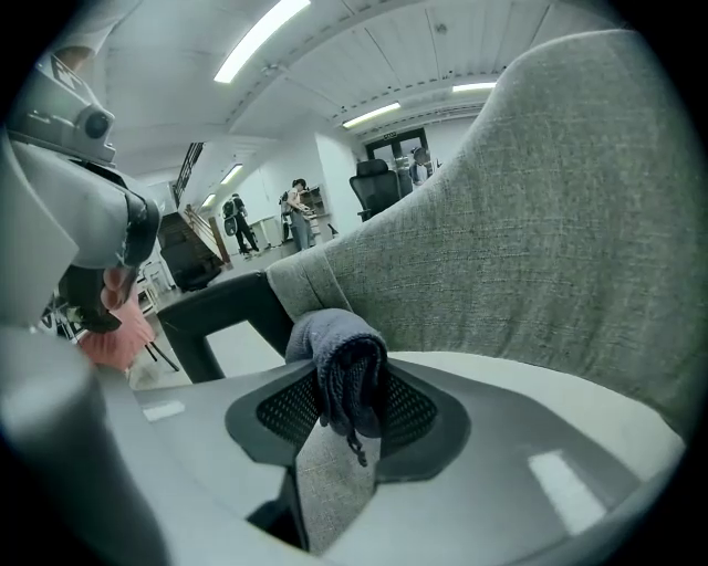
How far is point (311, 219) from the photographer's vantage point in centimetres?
291.2

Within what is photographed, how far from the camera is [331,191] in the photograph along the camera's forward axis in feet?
9.871

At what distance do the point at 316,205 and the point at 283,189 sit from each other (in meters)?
1.062

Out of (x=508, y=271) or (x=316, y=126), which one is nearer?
(x=508, y=271)

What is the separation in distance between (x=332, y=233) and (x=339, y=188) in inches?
38.86

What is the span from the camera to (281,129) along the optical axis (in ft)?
8.714

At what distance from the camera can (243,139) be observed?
7.720 feet

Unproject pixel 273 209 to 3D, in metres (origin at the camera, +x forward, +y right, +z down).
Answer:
(3.733, -1.934, -1.705)

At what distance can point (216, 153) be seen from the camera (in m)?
2.577

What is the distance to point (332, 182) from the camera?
3.023m

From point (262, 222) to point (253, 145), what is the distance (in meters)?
1.883

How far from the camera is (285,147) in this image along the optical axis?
2.856 meters

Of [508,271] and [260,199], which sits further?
[260,199]

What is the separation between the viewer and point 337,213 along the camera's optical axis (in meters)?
3.184

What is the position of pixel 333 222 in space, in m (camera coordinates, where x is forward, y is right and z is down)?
(3.187, -0.370, -1.101)

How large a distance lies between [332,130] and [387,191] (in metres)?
2.800

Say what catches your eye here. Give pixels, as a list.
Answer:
- bunched dark blue cloth (343, 343)

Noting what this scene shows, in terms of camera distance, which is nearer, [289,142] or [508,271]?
[508,271]
